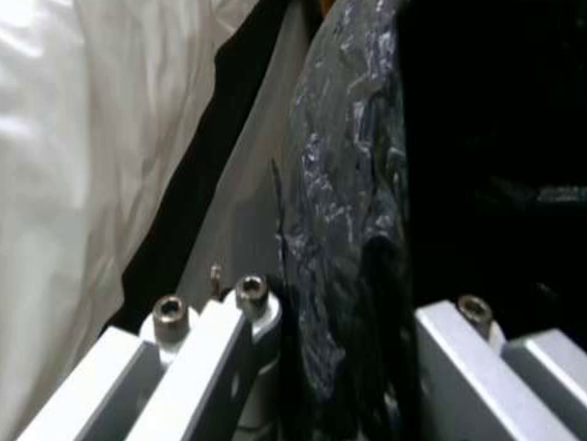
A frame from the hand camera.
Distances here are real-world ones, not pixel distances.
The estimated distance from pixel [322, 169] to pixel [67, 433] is 8 cm.
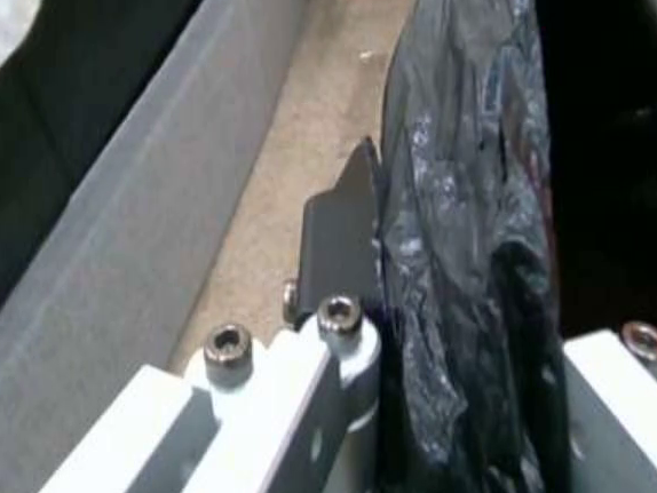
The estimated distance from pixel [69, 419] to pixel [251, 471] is 50 cm.
